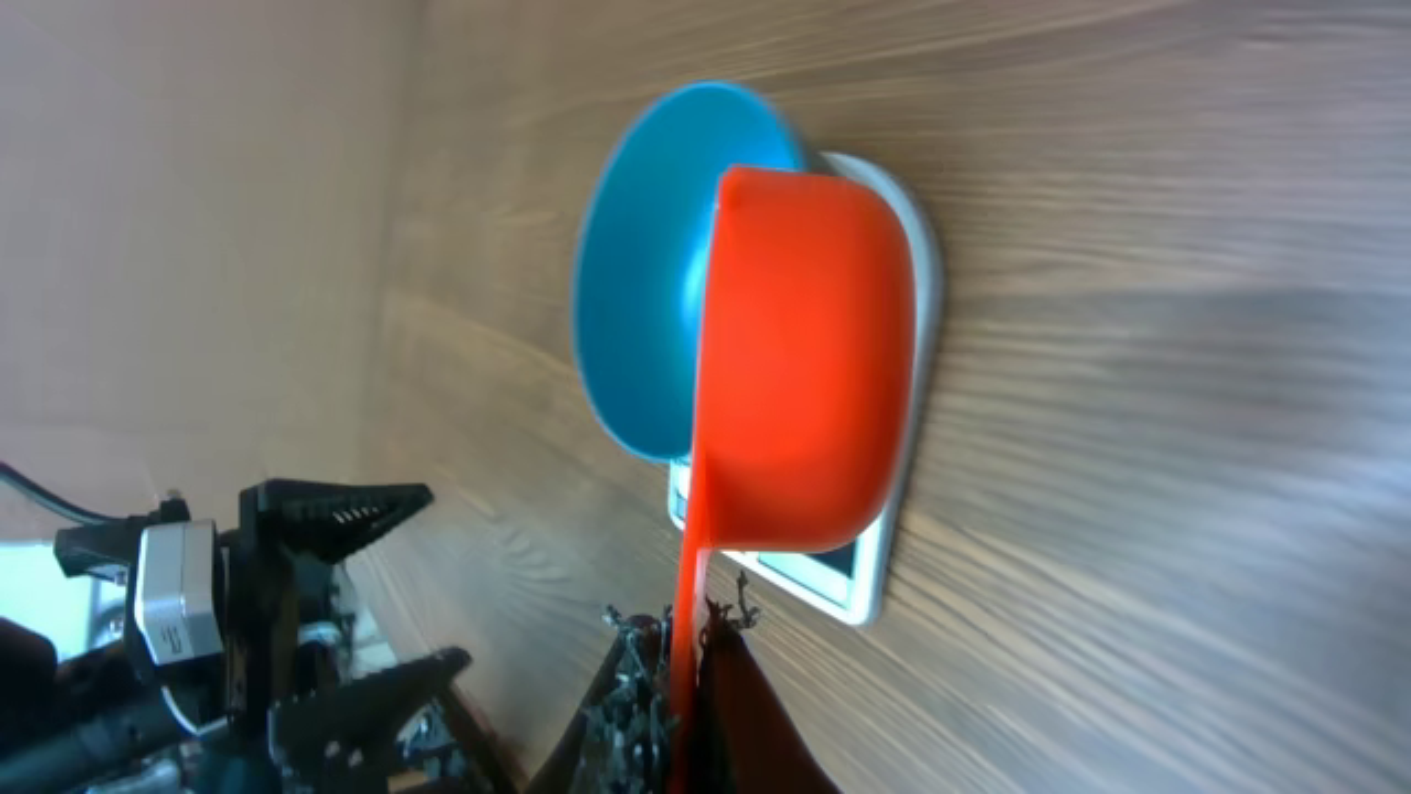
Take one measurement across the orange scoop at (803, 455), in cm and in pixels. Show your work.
True span: about 2.7 cm
Edges: (692, 445), (896, 464)
Apparent span = sqrt((896 - 692)^2 + (464 - 445)^2) = 205 px
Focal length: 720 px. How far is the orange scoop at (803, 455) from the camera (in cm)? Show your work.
Distance from the camera = focal length * true span / apparent span = 720 * 2.7 / 205 = 9.5 cm
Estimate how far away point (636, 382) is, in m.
0.374
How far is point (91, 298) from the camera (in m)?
0.785
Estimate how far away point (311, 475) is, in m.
0.988
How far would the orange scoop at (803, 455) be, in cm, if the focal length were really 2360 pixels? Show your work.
Distance from the camera = focal length * true span / apparent span = 2360 * 2.7 / 205 = 31.1 cm
